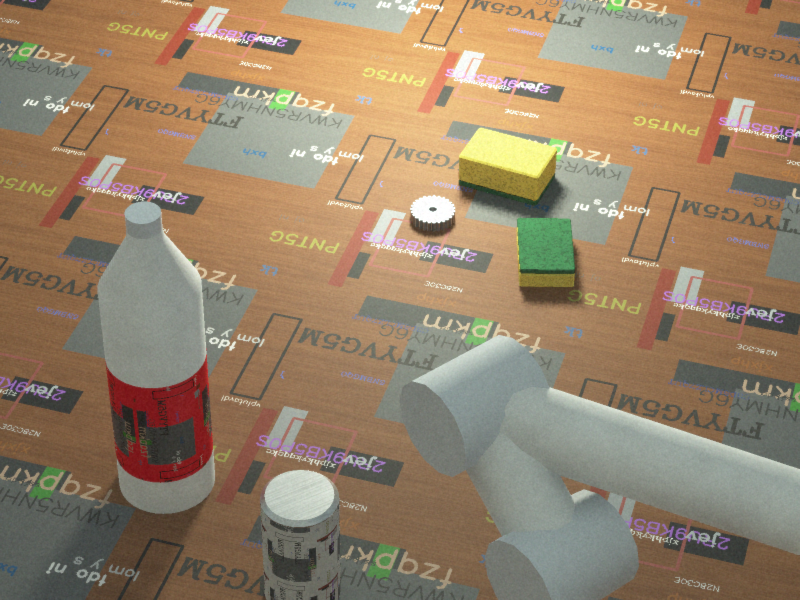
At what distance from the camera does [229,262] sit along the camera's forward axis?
2.11 meters

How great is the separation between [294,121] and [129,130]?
18.6 cm

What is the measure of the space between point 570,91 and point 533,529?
0.89 m

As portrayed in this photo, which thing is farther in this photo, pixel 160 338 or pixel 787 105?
pixel 787 105

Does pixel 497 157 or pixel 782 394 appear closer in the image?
pixel 782 394

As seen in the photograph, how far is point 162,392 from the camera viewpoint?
68.67 inches

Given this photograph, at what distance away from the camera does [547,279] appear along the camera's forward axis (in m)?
2.08

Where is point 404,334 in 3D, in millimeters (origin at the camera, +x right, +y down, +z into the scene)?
(4, 34, 2030)

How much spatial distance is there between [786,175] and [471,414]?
0.80 m

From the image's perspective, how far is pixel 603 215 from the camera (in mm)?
2181

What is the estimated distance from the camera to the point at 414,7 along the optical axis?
8.183ft

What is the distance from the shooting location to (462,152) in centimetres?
219.9

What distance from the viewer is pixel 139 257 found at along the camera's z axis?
1.68 m

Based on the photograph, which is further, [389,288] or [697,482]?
[389,288]

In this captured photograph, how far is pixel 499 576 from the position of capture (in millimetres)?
1605

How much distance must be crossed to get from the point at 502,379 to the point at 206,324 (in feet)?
1.74

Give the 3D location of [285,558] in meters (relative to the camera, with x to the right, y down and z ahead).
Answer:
(-0.096, 0.216, 1.695)

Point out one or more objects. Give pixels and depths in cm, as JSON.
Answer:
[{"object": "sponge", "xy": [545, 252], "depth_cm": 209.3}, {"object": "can", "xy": [300, 537], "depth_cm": 167.6}]
